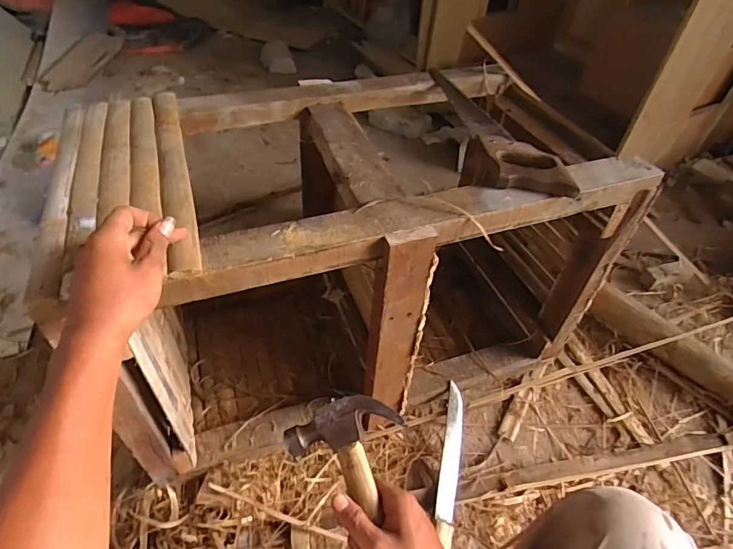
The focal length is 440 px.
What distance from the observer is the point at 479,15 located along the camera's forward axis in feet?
5.830

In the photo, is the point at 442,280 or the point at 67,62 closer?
the point at 442,280

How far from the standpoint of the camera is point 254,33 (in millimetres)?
2162

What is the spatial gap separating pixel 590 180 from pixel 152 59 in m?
1.925

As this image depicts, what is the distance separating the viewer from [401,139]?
156.0 centimetres

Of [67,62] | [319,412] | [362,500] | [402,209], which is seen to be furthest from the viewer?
[67,62]

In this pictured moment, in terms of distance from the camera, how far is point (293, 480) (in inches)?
29.05

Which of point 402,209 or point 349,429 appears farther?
point 402,209

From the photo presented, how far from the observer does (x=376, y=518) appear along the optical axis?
16.31 inches

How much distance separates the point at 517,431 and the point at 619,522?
44.1 cm

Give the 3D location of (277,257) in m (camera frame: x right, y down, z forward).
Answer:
(-0.094, -0.018, 0.463)

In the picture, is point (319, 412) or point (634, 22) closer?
point (319, 412)

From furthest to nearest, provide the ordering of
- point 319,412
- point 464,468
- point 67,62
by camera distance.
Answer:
point 67,62, point 464,468, point 319,412

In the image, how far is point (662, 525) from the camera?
0.398 metres

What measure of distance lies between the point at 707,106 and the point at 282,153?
1286 millimetres

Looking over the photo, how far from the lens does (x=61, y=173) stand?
0.529 meters

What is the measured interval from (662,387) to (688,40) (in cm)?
80.3

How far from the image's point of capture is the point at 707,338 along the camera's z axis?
3.163 feet

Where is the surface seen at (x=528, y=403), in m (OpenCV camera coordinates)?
(0.321, 0.256, 0.868)

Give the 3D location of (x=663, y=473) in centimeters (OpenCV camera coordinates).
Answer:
(53.0, 35.6, 78.3)

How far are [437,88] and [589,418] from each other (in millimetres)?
697

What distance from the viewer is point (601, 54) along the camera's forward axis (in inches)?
65.40

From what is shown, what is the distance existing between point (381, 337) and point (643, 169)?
1.428 ft
